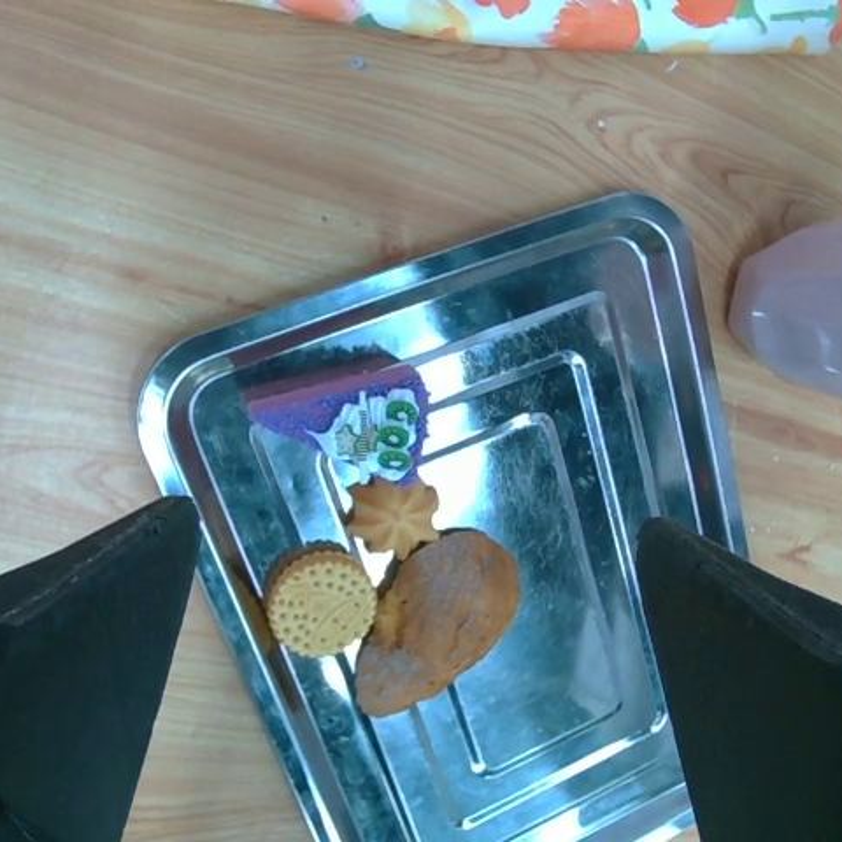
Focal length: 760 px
### Pick the nearer of the tray and the purple cake slice.
the purple cake slice

### How much does the brown pastry at (449, 604) measure along its longest side? Roughly is fine.
0.10 m

### How wide does the hand have to open to take the brown pastry at (449, 604)? Roughly is fine.
0.05 m

### Hey, how wide's the round cookie at (320, 595)? Roughly is fine.
0.05 m

